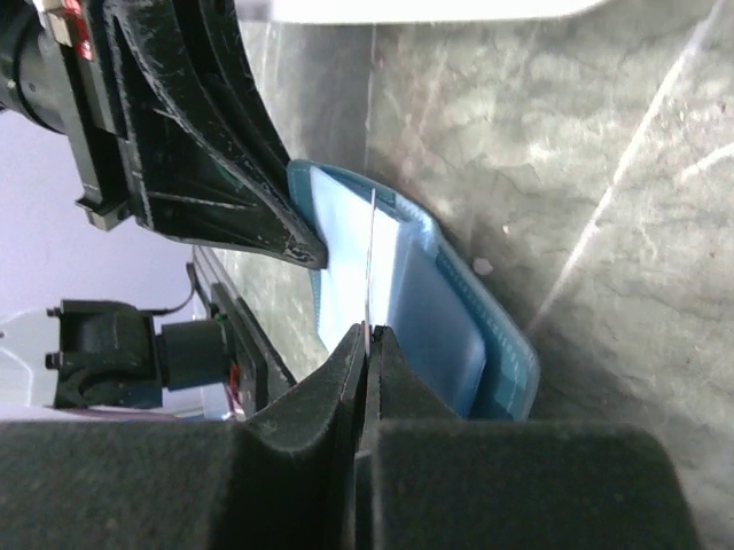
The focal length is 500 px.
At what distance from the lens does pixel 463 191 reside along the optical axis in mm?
154

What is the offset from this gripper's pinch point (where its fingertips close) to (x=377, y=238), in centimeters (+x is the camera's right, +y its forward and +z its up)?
(0.2, 1.9, 3.0)

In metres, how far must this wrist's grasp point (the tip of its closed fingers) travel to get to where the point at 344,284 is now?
0.057

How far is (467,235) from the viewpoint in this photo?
0.154 meters

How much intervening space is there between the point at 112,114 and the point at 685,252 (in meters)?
0.194

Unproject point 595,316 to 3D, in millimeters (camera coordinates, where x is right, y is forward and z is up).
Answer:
(53, 113, -10)

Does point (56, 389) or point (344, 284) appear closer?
point (344, 284)

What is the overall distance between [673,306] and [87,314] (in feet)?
1.419

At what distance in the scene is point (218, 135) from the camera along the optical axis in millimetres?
199

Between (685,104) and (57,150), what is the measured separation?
701 mm

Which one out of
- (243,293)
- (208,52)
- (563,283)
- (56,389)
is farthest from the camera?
(243,293)

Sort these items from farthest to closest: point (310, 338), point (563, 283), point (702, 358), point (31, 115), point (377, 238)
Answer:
point (310, 338), point (31, 115), point (377, 238), point (563, 283), point (702, 358)

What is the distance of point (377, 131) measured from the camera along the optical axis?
203mm

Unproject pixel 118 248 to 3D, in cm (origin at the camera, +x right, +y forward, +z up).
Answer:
(-33.7, 69.2, 3.7)

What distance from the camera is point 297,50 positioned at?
0.924 ft

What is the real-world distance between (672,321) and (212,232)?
193 mm

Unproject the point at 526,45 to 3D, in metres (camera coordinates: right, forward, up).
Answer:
(0.041, 0.125, 0.059)

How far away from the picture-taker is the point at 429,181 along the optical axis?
0.171 metres

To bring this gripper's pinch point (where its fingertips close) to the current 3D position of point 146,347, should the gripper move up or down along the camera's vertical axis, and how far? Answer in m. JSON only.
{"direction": "down", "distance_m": 0.043}

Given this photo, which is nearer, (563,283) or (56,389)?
(563,283)

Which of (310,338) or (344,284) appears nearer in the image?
(344,284)

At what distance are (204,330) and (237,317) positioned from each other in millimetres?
31

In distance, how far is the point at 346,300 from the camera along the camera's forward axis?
204mm

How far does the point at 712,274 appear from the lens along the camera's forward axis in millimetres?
88

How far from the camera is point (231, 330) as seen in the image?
18.19 inches

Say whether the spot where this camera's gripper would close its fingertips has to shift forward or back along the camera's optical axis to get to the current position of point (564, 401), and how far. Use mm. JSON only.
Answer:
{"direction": "back", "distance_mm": 26}

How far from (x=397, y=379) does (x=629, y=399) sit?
5.3cm
